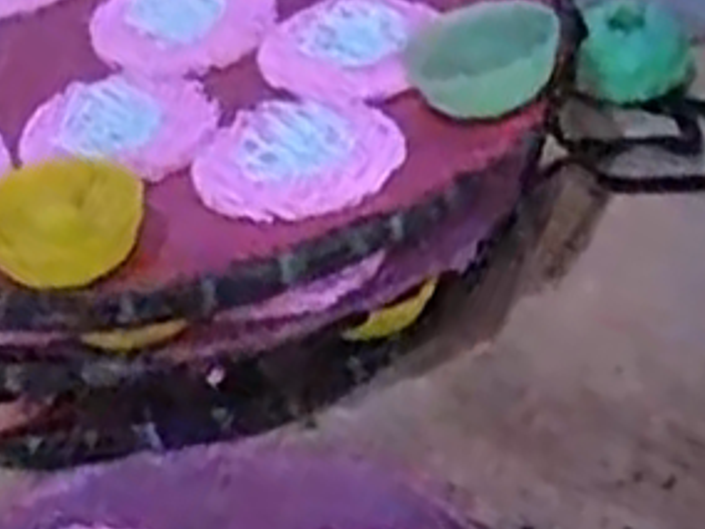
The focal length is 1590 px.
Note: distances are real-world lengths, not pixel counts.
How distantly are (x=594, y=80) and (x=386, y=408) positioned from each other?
0.767ft

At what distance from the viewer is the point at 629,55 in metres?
0.75

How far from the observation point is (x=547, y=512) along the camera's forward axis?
0.57m

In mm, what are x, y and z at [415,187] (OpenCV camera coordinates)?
(24, -29, 593)

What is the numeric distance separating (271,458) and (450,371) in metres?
0.09

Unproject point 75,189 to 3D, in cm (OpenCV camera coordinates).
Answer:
(-10.3, -2.8, 59.3)

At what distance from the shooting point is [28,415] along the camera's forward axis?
60.2 centimetres

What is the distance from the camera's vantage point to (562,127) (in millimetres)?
745

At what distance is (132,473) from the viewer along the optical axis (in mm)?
577

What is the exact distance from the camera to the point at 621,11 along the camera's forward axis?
757 mm

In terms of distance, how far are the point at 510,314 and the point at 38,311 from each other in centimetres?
19.4

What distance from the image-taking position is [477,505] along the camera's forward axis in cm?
56.4

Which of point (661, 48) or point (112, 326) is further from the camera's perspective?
point (661, 48)

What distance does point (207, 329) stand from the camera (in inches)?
22.35

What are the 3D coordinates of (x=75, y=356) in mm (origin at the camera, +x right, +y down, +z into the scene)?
(-101, 34, 582)

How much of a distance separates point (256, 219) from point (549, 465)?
141 millimetres

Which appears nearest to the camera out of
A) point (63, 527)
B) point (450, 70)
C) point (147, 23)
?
point (63, 527)

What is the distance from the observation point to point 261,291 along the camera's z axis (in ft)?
1.85

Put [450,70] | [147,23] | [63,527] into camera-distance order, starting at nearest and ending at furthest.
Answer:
[63,527]
[450,70]
[147,23]

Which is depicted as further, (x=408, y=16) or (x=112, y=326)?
(x=408, y=16)

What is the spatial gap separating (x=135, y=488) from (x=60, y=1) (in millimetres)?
263

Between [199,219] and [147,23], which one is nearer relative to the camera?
[199,219]

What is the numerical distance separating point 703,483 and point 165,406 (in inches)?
7.91
